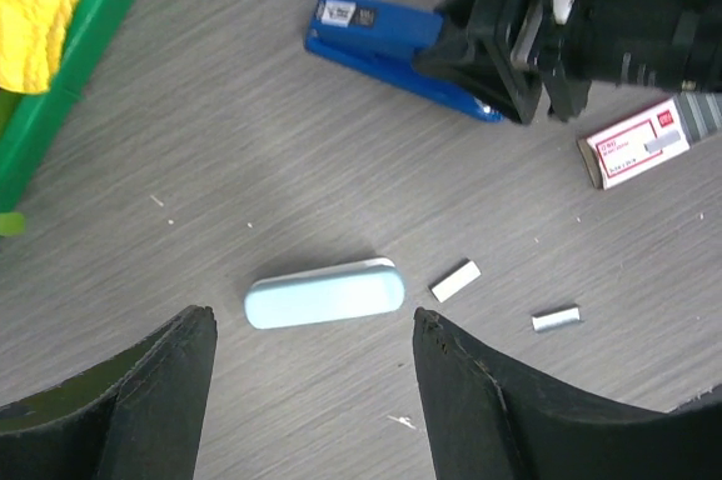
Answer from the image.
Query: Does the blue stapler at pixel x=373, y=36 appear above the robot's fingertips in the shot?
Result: Yes.
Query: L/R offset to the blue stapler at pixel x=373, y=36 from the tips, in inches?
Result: Right 1.4in.
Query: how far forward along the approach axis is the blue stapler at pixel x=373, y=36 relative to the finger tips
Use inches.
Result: 8.0in.
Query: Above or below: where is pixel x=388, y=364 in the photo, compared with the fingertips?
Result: Below.
